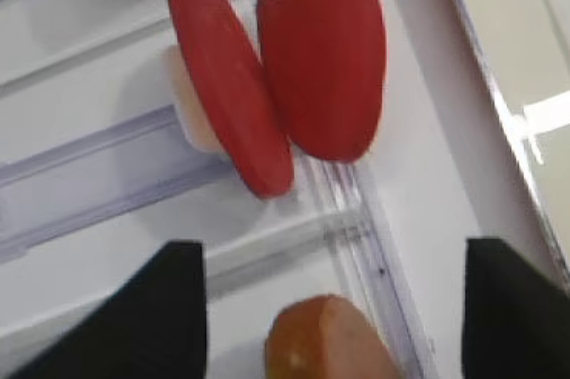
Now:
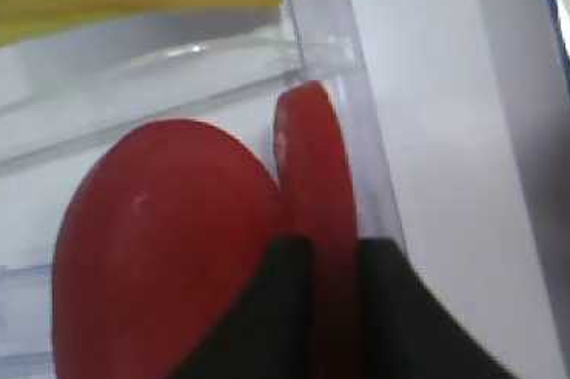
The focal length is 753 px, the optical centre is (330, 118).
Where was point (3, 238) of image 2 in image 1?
[4, 142]
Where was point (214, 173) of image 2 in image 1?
[220, 11]
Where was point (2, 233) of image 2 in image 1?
[3, 139]
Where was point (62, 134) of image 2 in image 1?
[62, 53]
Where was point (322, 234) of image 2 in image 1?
moved
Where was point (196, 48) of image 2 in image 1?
out of view
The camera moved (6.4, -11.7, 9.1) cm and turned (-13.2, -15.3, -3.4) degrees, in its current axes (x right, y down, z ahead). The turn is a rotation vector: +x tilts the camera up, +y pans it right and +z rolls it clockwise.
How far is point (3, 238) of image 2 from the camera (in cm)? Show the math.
Same point in image 1: (4, 142)
Lens distortion: small
With the camera's turn undone = (4, 142) rotated by (13.2, 15.3, 3.4) degrees = (223, -42)
Disparity in y = -42 - 238 = -280 px
Pixels from centre = -42 - 118 = -160 px
Depth = (focal length * move down - pixels from centre * move ahead) / disparity = (753 * (-11.7) - (-160) * 9.1) / (-280) = (-8810.1 - (-1456)) / (-280) = -7354.1 / (-280) = 26.3 cm
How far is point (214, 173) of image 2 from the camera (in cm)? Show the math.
Same point in image 1: (220, 11)
Lens distortion: small
With the camera's turn undone = (220, 11) rotated by (13.2, 15.3, 3.4) degrees = (435, -177)
Disparity in y = -177 - 173 = -350 px
Pixels from centre = -177 - 118 = -295 px
Depth = (focal length * move down - pixels from centre * move ahead) / disparity = (753 * (-11.7) - (-295) * 9.1) / (-350) = (-8810.1 - (-2684.5)) / (-350) = -6125.6 / (-350) = 17.5 cm
